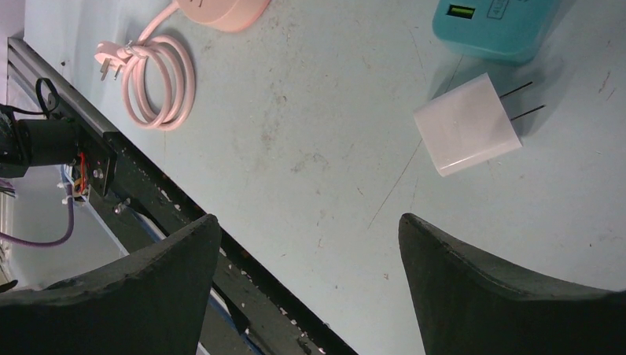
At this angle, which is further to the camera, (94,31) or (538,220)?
(94,31)

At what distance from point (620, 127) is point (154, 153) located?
15.67 inches

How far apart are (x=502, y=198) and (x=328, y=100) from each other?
132 mm

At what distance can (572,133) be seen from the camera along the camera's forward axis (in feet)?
0.564

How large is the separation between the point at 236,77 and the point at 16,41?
1.838ft

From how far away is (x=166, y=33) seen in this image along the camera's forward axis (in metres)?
0.347

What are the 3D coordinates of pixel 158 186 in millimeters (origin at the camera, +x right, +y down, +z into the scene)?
(-178, 10, 388)

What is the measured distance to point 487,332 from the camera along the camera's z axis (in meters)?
0.074

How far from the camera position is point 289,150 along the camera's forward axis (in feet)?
0.904

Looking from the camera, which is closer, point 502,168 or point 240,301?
point 502,168

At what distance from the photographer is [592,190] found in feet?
0.558

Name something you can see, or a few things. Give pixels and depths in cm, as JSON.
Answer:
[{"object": "teal power strip", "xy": [500, 20], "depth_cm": 15.7}, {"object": "white charger", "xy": [467, 124], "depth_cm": 17.4}]

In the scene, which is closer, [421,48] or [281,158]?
[421,48]

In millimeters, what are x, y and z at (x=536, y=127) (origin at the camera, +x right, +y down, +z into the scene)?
(119, -27, 180)

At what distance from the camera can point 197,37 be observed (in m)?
0.322

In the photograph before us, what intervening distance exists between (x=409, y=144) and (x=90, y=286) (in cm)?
19.0

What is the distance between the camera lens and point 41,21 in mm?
518

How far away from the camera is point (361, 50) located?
0.757 feet
